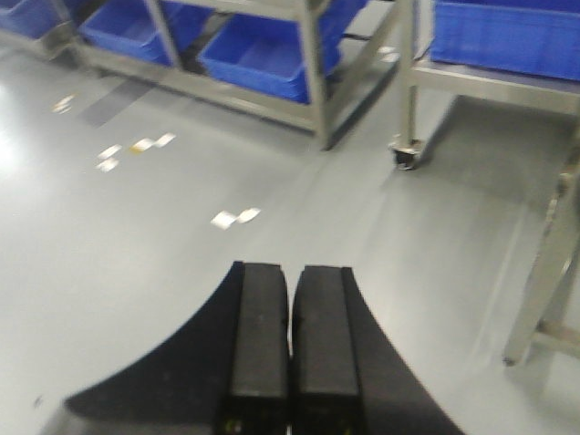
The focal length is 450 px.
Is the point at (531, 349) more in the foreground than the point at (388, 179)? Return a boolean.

True

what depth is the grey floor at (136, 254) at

The camera is 140 cm from the grey floor at (136, 254).

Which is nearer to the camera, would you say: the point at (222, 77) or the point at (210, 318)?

I'd say the point at (210, 318).

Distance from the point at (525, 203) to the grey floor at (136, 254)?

I'd say 116 cm.

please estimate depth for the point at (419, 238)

That's 128 cm.

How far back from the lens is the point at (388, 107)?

That's 165 cm.

